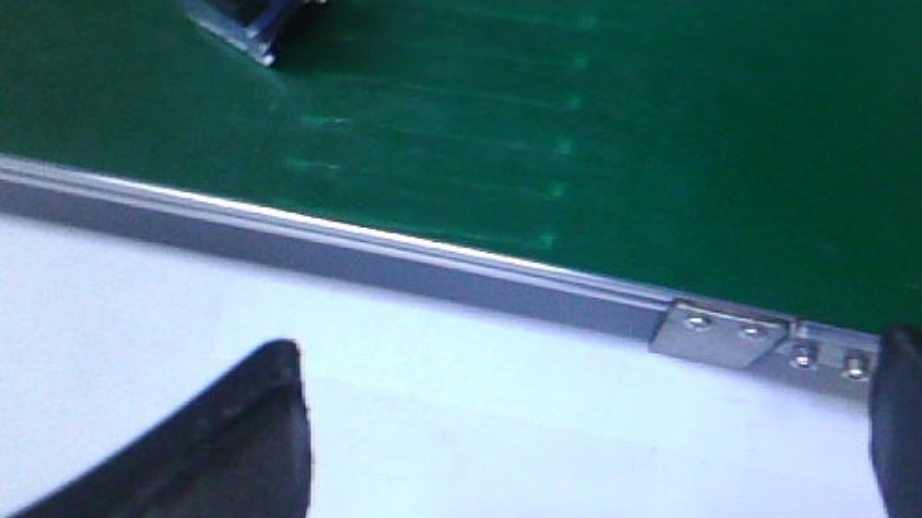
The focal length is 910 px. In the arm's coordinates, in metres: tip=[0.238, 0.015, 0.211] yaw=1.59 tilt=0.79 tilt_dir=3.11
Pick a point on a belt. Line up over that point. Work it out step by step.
Belt: pixel (704, 86)
Going straight down, the gripper lands at: (581, 509)
Error right in the image ≈ 0.039 m
Error up in the image ≈ 0.117 m
Image right, in the arm's axes = (cos(yaw), sin(yaw)) = (cos(1.59), sin(1.59)) = (-0.019, 1.000)
Image up, in the arm's axes = (-sin(yaw), cos(yaw)) = (-1.000, -0.019)
Move = error right * image right + error up * image up = 0.039 * (-0.019, 1.000) + 0.117 * (-1.000, -0.019) = (-0.118, 0.037) m
New position = tip + move = (0.238, 0.015) + (-0.118, 0.037) = (0.120, 0.052) m
Length of the move = sqrt((-0.118)^2 + 0.037^2) = 0.124 m
Lined up before moving (within 0.02 m)? 0.124 >= 0.02, so no
